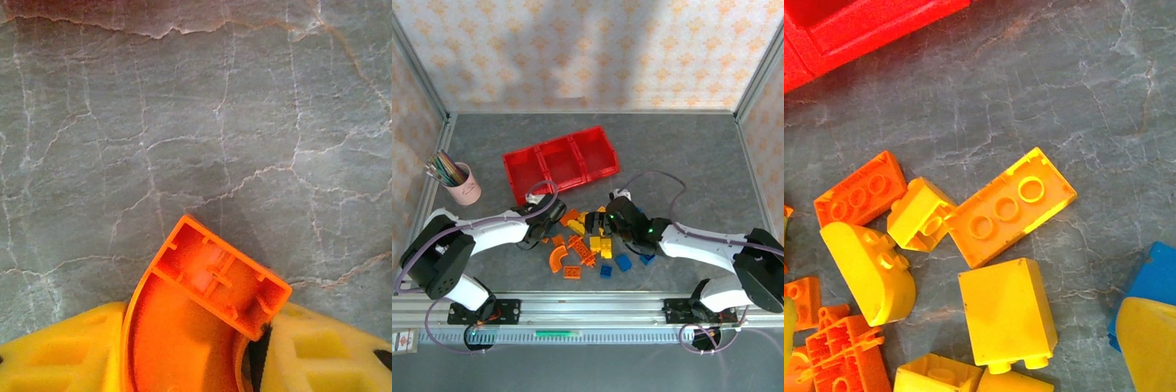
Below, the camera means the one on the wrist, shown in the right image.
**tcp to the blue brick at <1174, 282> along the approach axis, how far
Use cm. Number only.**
1.8

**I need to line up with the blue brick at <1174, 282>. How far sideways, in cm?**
7.7 right

